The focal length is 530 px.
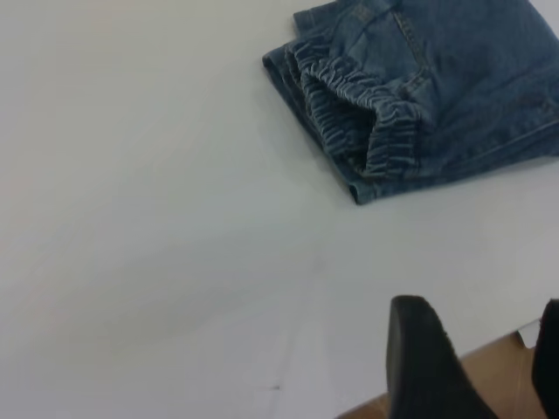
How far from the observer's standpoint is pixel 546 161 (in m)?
0.494

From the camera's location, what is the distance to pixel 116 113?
0.492 metres

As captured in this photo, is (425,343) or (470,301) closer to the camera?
(425,343)

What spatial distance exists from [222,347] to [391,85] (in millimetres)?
266

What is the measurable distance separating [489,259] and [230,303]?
0.218 metres

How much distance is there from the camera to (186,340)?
409mm

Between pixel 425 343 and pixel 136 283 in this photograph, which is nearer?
pixel 425 343

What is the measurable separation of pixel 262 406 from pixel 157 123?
264 mm

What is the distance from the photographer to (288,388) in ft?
1.306

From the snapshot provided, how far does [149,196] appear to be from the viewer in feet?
1.504

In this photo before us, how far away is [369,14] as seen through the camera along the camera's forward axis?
53.0 cm

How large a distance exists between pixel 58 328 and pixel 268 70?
0.298 m

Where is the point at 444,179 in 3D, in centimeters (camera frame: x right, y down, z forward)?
(14.1, -3.2, 47.5)

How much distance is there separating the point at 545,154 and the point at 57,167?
1.409ft

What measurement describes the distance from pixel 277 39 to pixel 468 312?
1.043 ft

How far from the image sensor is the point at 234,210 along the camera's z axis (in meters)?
0.457

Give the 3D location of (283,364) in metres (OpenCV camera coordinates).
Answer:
(-0.001, 0.113, 0.405)

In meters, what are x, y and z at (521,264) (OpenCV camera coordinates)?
(0.198, 0.041, 0.450)

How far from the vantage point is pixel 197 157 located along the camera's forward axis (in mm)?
478

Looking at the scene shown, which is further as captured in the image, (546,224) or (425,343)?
(546,224)

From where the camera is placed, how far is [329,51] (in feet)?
1.655
